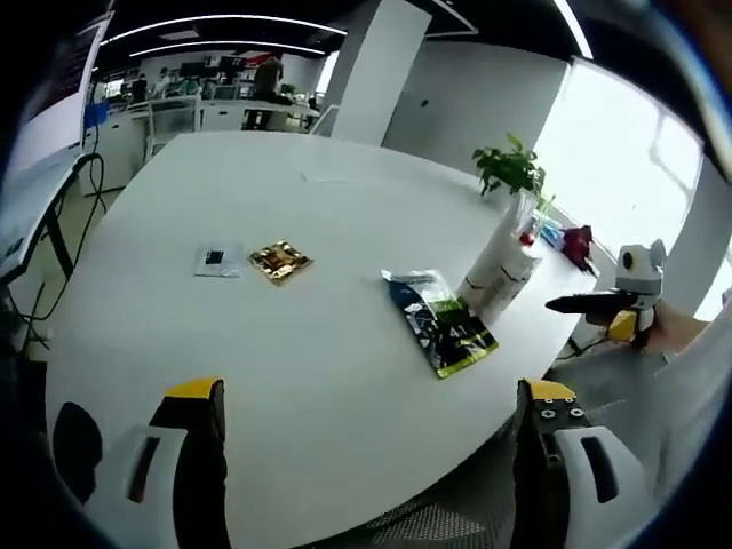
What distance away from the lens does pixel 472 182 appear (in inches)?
51.89

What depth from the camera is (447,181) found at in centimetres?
102.5

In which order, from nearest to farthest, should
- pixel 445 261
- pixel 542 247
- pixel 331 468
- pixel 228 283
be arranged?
pixel 331 468 → pixel 228 283 → pixel 445 261 → pixel 542 247

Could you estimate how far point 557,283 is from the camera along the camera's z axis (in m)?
0.585

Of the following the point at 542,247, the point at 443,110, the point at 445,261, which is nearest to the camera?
the point at 445,261

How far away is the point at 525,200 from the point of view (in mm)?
248

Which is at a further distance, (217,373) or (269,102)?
(269,102)

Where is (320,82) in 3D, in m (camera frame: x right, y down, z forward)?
(-1.161, -4.420, 4.217)

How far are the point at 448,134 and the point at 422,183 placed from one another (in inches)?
96.65

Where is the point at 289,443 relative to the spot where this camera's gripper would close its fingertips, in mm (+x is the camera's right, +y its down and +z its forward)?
(-60, 80, 22)

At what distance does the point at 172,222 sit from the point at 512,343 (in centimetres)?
55.9

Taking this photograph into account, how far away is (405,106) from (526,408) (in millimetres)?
3925

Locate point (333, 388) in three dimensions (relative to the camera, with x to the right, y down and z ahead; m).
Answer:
(-0.033, 0.101, 0.196)

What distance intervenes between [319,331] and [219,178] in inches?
16.60

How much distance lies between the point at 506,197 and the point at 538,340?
80.3cm

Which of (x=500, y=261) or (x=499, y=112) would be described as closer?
(x=500, y=261)

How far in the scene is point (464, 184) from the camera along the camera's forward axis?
1.133m

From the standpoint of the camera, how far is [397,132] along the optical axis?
321.9 cm

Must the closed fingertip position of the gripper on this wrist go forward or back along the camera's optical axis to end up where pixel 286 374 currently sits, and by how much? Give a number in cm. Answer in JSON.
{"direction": "forward", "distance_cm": 6.7}

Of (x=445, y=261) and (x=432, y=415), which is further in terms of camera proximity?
(x=445, y=261)

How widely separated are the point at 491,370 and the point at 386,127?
317.9cm

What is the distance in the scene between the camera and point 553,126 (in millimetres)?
1620

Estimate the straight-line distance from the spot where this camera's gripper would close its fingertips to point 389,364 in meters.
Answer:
0.118

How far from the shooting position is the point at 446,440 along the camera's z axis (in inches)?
7.11

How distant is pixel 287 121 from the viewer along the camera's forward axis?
10.956ft

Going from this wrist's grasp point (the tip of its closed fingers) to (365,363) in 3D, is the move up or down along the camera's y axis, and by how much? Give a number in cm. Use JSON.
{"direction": "down", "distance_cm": 3.6}

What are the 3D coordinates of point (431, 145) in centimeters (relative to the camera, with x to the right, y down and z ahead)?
(81.7, -173.1, 286.7)
